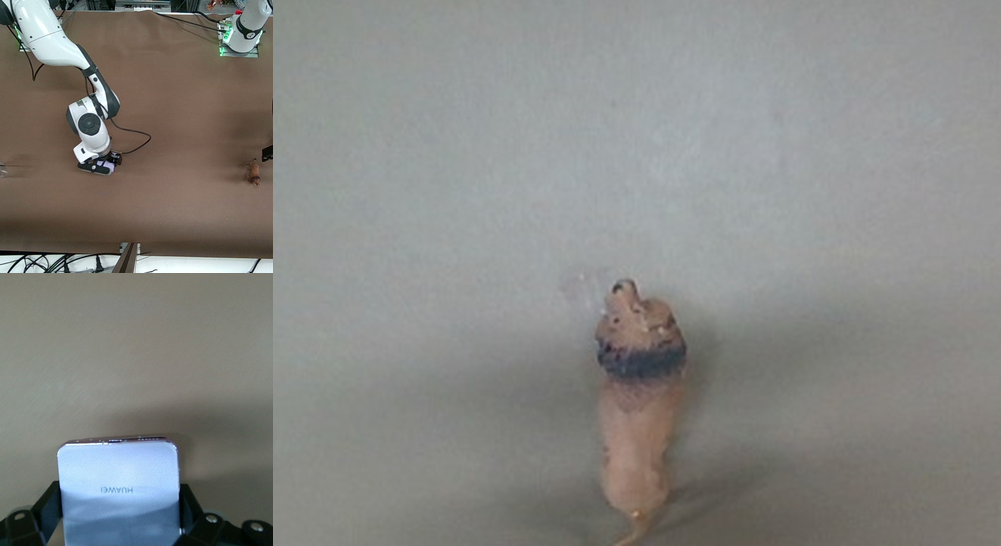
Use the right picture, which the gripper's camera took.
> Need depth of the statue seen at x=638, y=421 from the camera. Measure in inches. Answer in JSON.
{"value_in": 13.3}
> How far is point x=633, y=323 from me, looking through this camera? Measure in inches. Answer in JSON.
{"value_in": 12.7}
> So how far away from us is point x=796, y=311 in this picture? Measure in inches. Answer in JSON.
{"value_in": 15.2}
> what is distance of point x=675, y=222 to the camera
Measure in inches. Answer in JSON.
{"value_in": 15.2}
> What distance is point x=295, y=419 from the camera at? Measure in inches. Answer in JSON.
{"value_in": 15.6}
